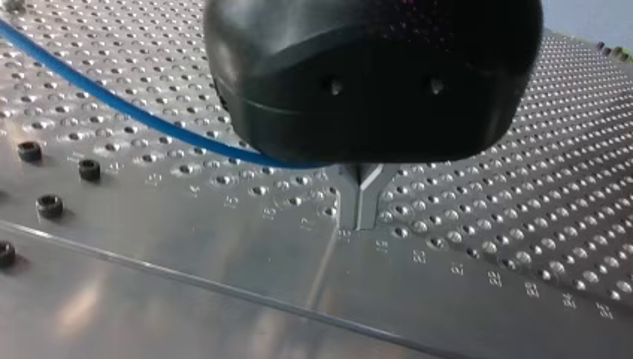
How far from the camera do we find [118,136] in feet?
0.831

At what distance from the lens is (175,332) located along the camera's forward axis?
169 millimetres

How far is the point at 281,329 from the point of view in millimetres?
181

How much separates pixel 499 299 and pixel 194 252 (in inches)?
5.83

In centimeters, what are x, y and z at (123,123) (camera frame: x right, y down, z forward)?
(-11.4, -3.8, 26.4)

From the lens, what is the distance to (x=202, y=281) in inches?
7.46

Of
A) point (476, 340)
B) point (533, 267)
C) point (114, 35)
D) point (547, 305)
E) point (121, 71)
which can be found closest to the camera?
point (476, 340)

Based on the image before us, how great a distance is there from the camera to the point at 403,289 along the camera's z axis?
0.214 m

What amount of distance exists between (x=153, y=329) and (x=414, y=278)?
4.74 inches

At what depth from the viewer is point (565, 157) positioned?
0.374 m

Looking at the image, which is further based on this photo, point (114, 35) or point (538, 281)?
point (114, 35)

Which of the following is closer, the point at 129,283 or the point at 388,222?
the point at 129,283

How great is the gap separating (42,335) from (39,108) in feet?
0.502

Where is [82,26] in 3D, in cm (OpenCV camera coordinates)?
(-18.3, -12.6, 35.2)

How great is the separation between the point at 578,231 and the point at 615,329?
0.259 ft

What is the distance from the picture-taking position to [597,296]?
0.244 meters

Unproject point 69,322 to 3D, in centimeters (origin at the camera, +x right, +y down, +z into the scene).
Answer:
(-8.9, 4.7, 16.2)

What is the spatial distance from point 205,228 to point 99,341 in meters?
0.070

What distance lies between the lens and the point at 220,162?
10.15 inches

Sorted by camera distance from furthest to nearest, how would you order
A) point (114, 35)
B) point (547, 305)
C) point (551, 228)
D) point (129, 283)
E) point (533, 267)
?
point (114, 35) → point (551, 228) → point (533, 267) → point (547, 305) → point (129, 283)

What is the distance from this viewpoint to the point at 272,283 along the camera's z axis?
0.198 m

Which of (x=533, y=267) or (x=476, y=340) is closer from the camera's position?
(x=476, y=340)

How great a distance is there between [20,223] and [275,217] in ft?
0.364
